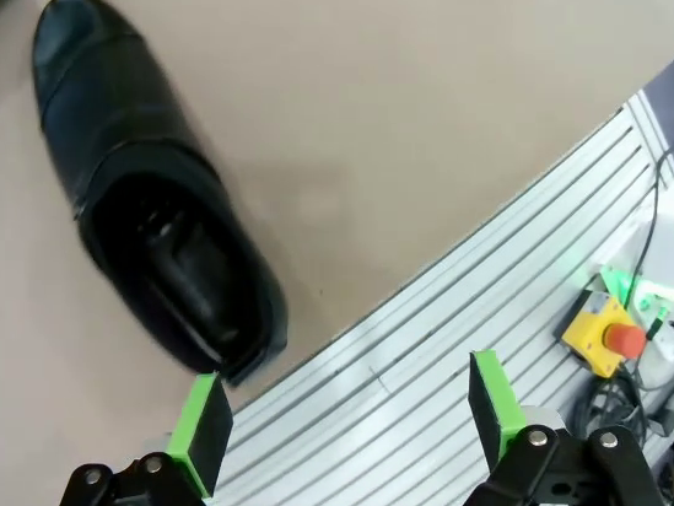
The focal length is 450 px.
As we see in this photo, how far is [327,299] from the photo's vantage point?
0.301 m

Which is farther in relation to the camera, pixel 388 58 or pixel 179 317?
pixel 388 58

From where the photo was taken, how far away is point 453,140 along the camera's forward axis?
0.310 metres

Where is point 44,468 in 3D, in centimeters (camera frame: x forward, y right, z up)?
(26.8, -22.9, -16.9)

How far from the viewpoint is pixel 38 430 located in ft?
0.870

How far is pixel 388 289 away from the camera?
1.015ft

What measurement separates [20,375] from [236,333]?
193mm

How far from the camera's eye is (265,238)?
0.290 metres

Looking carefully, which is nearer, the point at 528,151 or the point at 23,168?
the point at 23,168

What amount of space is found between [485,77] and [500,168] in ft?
0.234

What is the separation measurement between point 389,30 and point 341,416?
374 mm

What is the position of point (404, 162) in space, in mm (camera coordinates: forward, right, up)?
(304, 47, 63)

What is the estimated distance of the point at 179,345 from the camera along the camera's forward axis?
21.5 cm

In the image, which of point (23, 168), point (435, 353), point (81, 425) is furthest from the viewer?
point (435, 353)

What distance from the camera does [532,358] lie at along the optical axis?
49.8 cm

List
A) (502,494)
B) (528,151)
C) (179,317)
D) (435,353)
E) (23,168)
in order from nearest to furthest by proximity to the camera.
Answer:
(502,494) → (179,317) → (23,168) → (528,151) → (435,353)

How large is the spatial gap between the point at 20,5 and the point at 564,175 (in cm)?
57.5

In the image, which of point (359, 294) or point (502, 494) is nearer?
point (502, 494)

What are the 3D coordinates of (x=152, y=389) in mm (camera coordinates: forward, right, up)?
(282, -127, -95)

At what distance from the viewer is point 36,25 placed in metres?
0.240

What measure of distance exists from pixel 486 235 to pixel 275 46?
30.6 cm

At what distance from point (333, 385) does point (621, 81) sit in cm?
42.0

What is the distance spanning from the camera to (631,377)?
1.647 feet
